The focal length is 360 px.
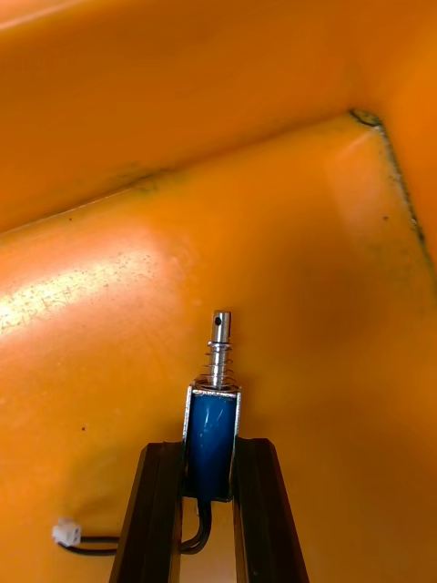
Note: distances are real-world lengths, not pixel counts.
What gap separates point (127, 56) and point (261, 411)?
3.99 inches

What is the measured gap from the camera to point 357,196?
0.116 metres

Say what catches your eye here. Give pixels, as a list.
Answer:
- black cable [187, 546]

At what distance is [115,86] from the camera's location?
67 mm

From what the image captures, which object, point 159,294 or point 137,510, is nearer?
point 137,510

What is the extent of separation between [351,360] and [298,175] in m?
0.062

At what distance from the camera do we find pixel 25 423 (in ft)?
0.373

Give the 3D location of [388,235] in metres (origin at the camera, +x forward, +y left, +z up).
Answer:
(0.116, -0.058, 0.015)

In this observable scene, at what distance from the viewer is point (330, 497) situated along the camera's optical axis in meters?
0.114

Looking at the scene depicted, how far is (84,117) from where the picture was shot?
0.073m

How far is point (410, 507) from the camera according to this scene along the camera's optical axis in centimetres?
11.5

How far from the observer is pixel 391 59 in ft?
0.306

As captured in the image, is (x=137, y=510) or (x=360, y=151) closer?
(x=137, y=510)

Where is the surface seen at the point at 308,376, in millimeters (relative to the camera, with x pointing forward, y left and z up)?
(115, -32, -30)

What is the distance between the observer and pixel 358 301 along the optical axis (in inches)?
4.55

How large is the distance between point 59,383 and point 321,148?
0.373 feet

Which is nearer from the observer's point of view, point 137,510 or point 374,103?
point 137,510

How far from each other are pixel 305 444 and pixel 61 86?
11.6 centimetres
